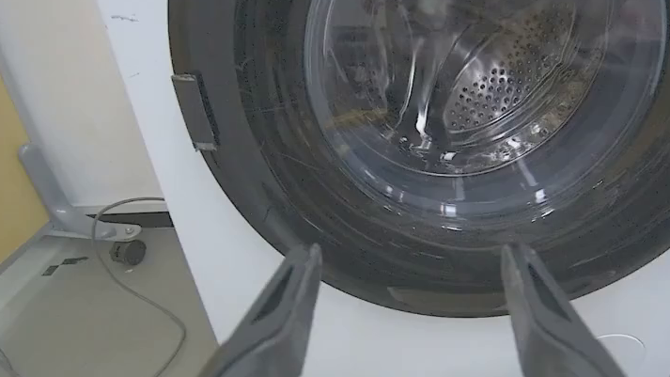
From the camera, how far is the surface at (7, 111)?
=> 39.6 in
The surface at (423, 362): more than 10 in from the lens or not? (Y/N)
=> Y
please estimate depth for the surface at (573, 286)
=> 16.6 in
What is the distance between the camera and the surface at (23, 75)?
=> 40.0 in
the camera and the surface at (653, 218) more than 21 in apart? (Y/N)
=> N
What's the length of the vector from the surface at (7, 111) to the surface at (653, 218)?
=> 44.3 in
Say which is more distant from the camera: the surface at (39, 202) or the surface at (368, 201).
=> the surface at (39, 202)
